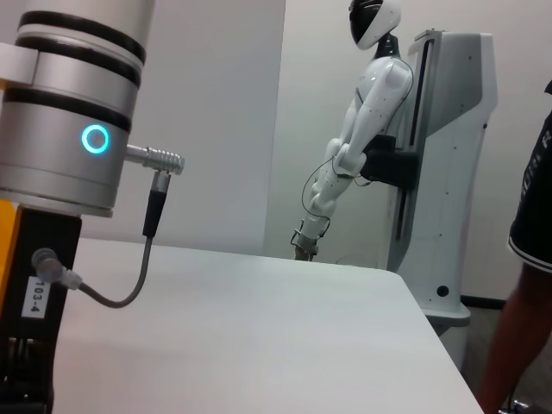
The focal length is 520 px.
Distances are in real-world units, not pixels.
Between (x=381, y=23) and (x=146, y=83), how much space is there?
4.756ft

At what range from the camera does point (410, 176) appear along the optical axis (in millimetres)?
1953

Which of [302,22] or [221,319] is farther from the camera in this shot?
[302,22]

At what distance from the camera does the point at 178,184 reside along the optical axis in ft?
2.512

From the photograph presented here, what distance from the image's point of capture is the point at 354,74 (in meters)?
2.591

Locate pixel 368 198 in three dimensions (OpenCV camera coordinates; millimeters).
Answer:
(500, -53, 2662)

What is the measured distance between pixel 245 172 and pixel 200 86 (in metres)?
0.135

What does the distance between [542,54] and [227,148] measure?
2.385m

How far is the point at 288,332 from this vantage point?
1.655 feet

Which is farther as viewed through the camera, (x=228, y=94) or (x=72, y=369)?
(x=228, y=94)

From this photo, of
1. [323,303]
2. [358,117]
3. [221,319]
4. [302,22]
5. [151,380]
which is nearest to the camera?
[151,380]

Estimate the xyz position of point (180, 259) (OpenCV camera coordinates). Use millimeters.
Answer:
(-120, 67, 705)

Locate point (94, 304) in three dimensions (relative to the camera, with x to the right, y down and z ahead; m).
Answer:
(-0.176, 0.096, 0.532)

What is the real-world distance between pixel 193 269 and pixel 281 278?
11.2cm

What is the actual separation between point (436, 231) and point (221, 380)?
177.8cm

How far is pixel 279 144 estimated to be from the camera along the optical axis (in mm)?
2679

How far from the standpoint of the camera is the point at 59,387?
1.240 feet

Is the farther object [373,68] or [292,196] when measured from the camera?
[292,196]

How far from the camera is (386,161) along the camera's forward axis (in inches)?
75.52

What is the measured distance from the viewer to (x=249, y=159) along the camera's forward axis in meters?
0.755

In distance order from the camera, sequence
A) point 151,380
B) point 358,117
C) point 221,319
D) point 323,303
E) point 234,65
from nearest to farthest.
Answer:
1. point 151,380
2. point 221,319
3. point 323,303
4. point 234,65
5. point 358,117

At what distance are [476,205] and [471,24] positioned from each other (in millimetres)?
900

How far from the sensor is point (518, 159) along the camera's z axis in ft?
8.848
